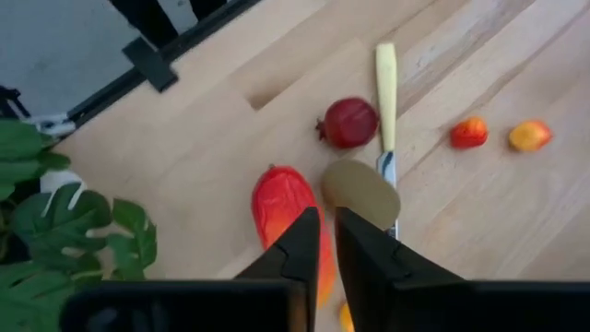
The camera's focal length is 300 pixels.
The pale-handled knife at 385,83 — how much sideways and how much up or down to line up? Answer in centimeters. Round it. right 7 cm, then up 3 cm
which way to nudge the arm for the dark red ball at 350,124, left or right right
How much approach distance remains between the fingertips and the pale-handled knife at 385,83? Answer in centimeters. Round it. about 20 cm
I need the approach-axis distance from the fingertips to the dark red ball at 350,124. Answer in centimeters. Round it. about 15 cm
